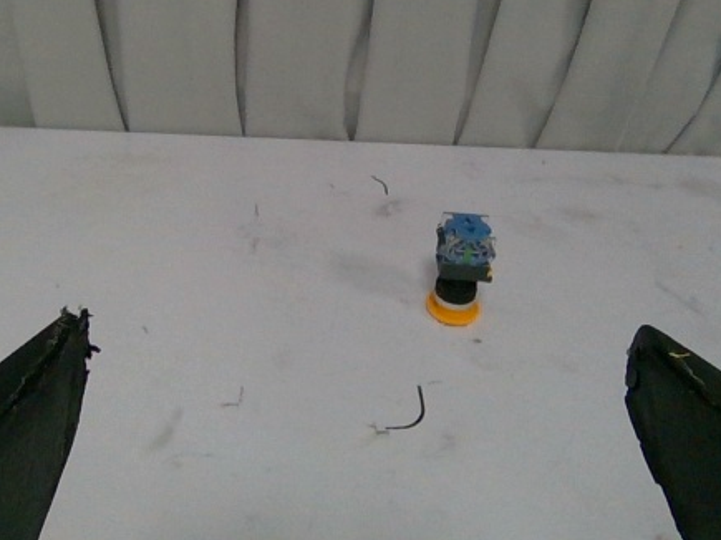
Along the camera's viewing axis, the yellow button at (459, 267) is 17.7 inches out.
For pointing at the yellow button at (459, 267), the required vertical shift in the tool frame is down.
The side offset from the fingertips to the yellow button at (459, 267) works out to 4.2 inches right.
